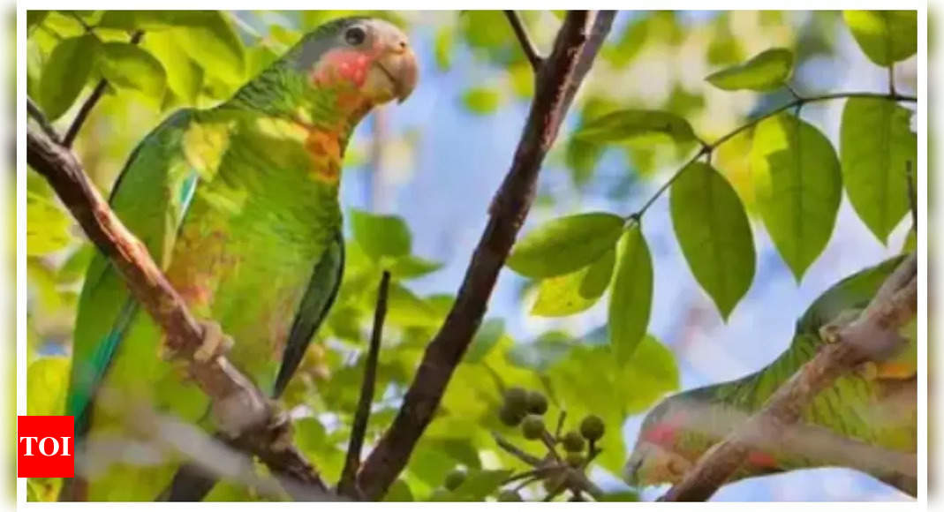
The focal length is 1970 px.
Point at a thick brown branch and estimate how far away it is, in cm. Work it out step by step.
Location: (482, 257)
Opposite edges: (377, 498), (588, 15)
Span in pixels = sqrt((588 - 377)**2 + (498 - 15)**2) = 527 px
Real span ~ 25.2 cm
Distance from the camera = focal length * real span / span in pixels = 1970 * 25.2 / 527 = 94.2 cm
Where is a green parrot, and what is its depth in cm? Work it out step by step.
Location: (227, 244)
Opposite edges: (71, 497), (366, 18)
Span in pixels = sqrt((366 - 71)**2 + (497 - 18)**2) = 563 px
Real span ~ 26.9 cm
Distance from the camera = focal length * real span / span in pixels = 1970 * 26.9 / 563 = 94.1 cm
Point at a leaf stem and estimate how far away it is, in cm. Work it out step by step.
Location: (753, 123)
Opposite edges: (629, 216), (915, 97)
Span in pixels = sqrt((915 - 629)**2 + (216 - 97)**2) = 310 px
Real span ~ 14.6 cm
Distance from the camera = focal length * real span / span in pixels = 1970 * 14.6 / 310 = 92.8 cm
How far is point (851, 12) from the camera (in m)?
0.927
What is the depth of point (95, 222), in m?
0.871
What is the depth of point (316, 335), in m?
0.956
